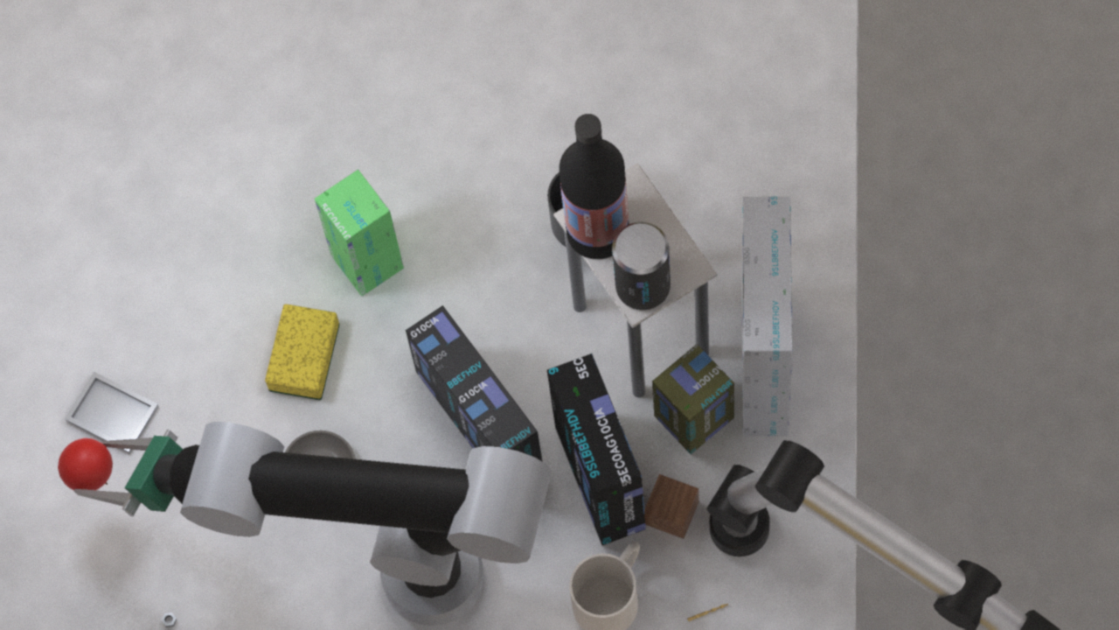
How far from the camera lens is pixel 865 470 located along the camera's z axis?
16.349ft

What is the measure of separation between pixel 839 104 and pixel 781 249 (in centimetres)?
45.7

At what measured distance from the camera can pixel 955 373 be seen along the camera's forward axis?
503.3 cm

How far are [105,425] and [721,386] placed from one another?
79.6 cm

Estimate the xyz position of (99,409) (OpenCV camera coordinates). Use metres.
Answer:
(-0.589, 0.121, 4.225)

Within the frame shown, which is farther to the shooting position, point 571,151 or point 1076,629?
point 1076,629

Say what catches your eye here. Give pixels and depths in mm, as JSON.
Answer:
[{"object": "cube", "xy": [671, 506], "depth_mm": 4089}, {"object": "can", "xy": [642, 265], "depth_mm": 3826}]

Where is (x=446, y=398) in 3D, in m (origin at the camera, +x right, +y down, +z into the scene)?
(-0.141, 0.104, 4.127)

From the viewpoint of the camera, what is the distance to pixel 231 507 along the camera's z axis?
3.785 meters

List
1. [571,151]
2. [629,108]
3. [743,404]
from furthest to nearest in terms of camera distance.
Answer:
[629,108], [743,404], [571,151]

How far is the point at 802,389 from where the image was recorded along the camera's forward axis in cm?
419.3

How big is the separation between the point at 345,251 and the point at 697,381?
18.67 inches

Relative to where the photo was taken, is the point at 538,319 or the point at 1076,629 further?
the point at 1076,629

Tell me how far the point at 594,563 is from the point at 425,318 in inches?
14.50

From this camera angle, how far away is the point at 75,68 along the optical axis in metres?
4.408

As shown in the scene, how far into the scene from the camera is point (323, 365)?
4.196 m

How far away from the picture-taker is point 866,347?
5.055 meters

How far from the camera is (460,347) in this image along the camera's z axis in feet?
13.372
